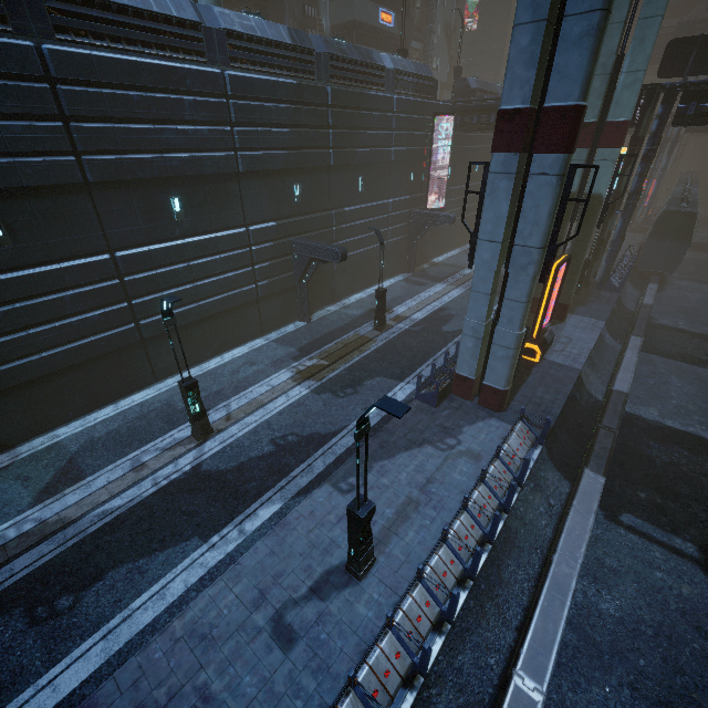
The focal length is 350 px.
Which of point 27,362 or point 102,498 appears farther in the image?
point 27,362

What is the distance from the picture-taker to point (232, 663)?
7.48 m

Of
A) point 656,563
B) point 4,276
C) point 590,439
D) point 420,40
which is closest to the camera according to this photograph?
point 656,563

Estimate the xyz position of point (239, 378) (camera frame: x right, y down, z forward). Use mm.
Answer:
(-5342, 1161, 16516)

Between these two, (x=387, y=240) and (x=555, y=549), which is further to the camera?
(x=387, y=240)

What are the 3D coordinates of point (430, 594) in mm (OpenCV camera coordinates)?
(1741, 5448, 8016)

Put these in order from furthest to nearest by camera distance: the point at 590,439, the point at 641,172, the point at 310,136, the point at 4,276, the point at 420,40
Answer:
the point at 420,40, the point at 641,172, the point at 310,136, the point at 590,439, the point at 4,276

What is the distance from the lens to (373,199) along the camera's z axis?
2391 centimetres

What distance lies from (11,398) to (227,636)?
11.3 m

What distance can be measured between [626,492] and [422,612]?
919 cm

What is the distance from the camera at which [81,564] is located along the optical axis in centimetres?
925

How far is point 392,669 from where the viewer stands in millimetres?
6988

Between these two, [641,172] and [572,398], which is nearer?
[572,398]

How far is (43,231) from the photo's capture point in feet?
38.1

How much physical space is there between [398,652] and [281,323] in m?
16.8

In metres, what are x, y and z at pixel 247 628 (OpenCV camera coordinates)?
(-2.41, 6.21, 8.00)

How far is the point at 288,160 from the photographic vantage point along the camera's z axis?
17.6 m

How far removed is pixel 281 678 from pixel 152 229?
1497 cm

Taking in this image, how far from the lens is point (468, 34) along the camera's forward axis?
47125 millimetres

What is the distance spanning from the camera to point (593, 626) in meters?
8.91

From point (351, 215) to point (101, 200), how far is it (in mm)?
13631

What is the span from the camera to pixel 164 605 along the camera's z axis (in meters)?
8.41

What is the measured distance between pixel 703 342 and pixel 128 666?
99.2 feet
